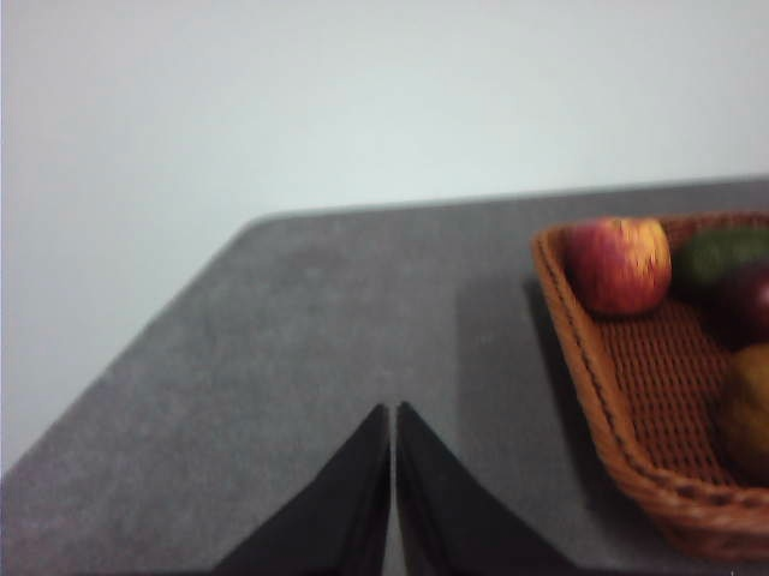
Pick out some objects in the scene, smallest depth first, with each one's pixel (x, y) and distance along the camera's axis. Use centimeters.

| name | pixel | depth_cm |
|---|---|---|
| brown wooden tray | [648, 388] | 32.9 |
| dark purple fruit | [739, 305] | 33.3 |
| red apple | [615, 265] | 36.5 |
| green avocado | [710, 255] | 37.8 |

